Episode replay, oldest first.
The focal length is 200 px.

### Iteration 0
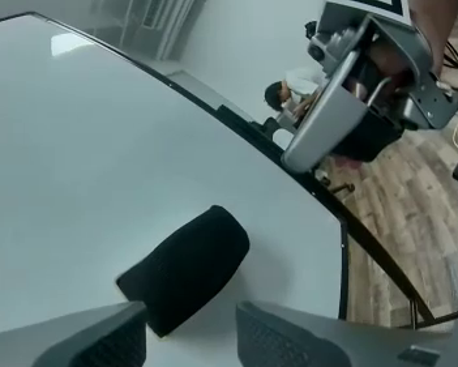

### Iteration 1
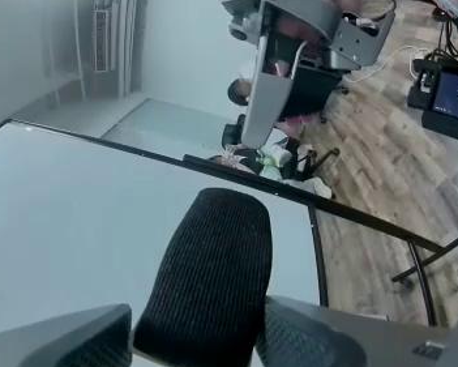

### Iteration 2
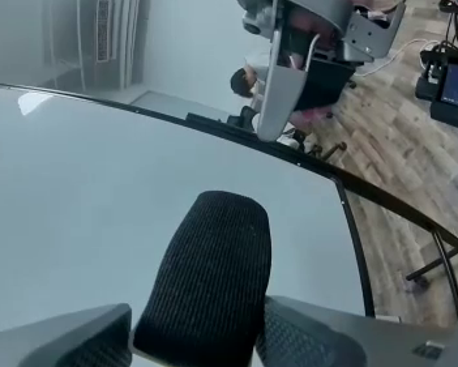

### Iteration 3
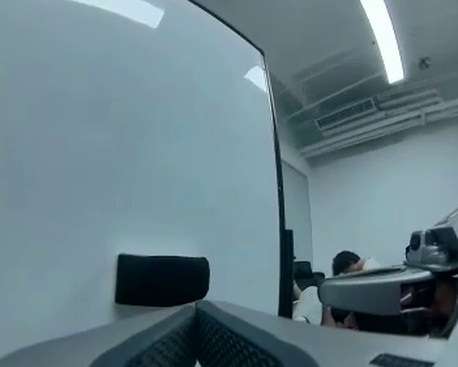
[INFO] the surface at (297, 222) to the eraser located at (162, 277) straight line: 2.793 metres
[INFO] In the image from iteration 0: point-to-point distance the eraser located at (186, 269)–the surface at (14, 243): 0.132 metres
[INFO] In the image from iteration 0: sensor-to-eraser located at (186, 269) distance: 0.123 metres
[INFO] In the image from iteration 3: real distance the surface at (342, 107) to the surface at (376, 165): 0.984 metres
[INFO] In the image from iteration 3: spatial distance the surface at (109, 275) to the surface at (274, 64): 2.983 metres
